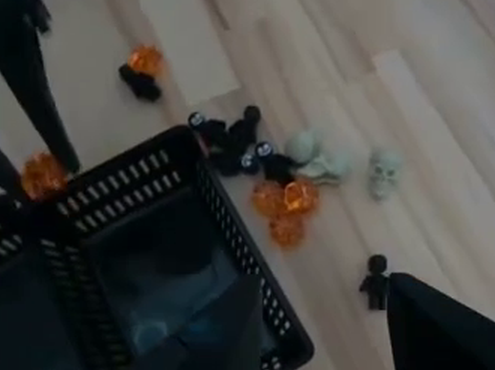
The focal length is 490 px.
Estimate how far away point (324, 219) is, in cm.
32.8
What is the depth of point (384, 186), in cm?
32.7
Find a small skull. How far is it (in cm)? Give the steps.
Pixel: (386, 162)
Endpoints: (382, 198), (387, 151)
Size in the image = sqrt((387 - 382)^2 + (198 - 151)^2) = 47 px
Real size: about 3.2 cm
Distance from the camera = focal length * real size / size in the image = 490 * 3.2 / 47 = 33.4 cm
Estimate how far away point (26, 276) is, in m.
0.320
